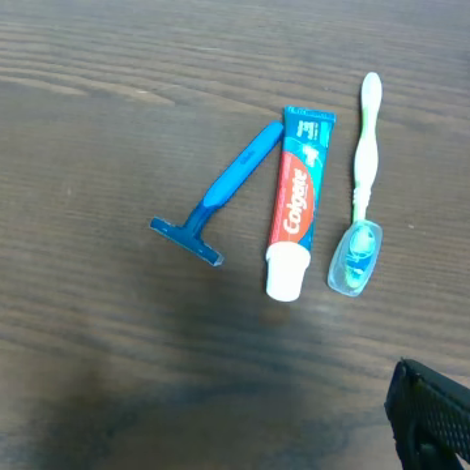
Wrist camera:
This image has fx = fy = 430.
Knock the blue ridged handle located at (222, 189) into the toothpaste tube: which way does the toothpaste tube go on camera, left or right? Right.
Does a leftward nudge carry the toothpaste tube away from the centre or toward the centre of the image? Toward the centre.
